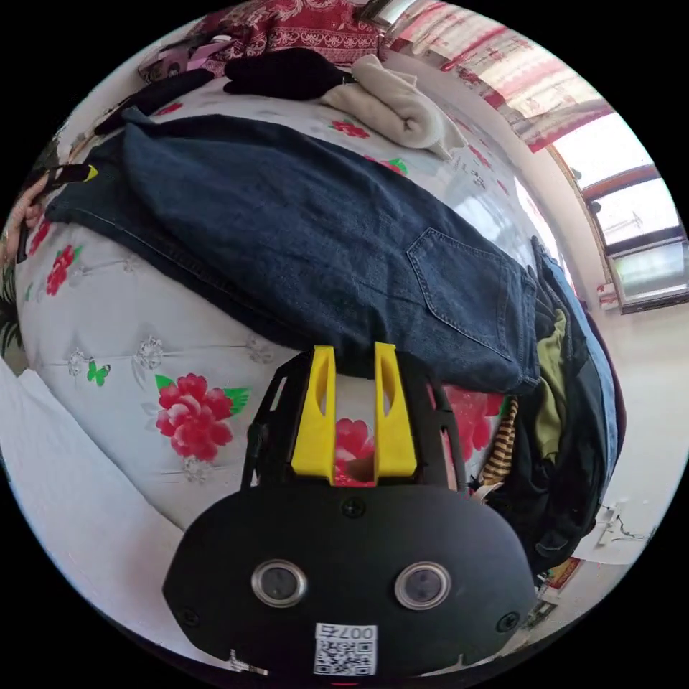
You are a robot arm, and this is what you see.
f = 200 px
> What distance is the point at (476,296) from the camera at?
22.9 centimeters
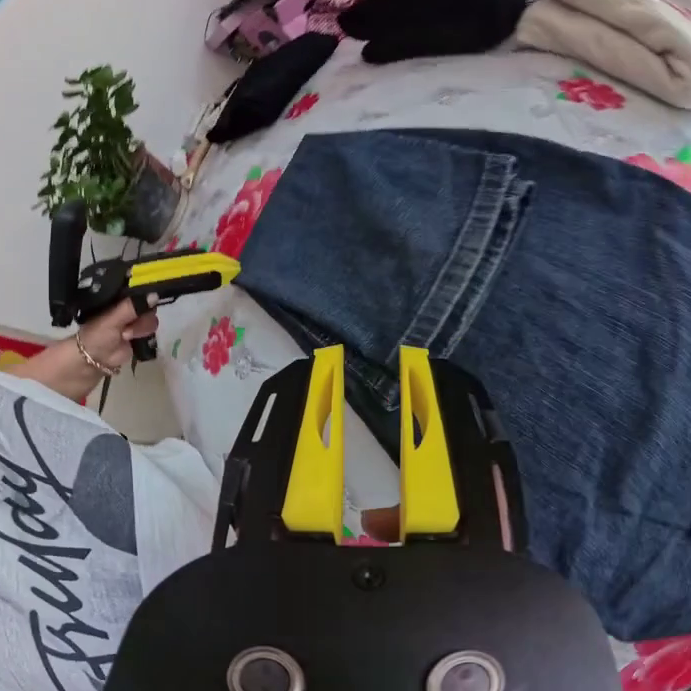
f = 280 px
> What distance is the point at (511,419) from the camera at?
14.7 centimeters
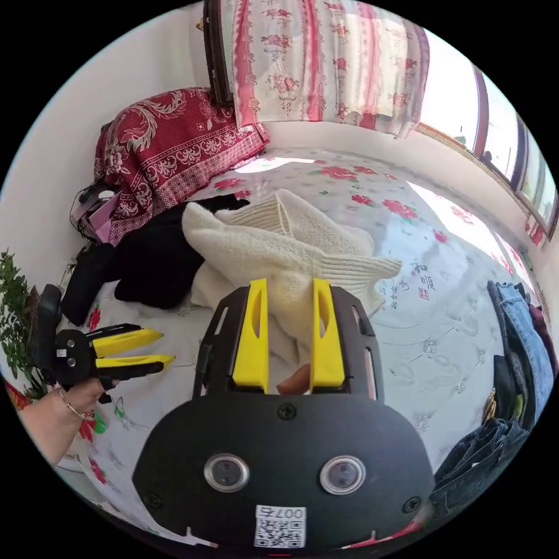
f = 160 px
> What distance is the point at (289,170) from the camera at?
69.0 centimeters
